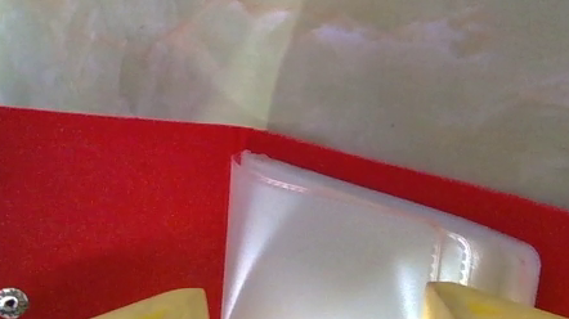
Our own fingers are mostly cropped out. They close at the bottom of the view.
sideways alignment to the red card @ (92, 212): Left 5.9 cm
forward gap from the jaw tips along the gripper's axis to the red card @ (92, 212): 4.0 cm
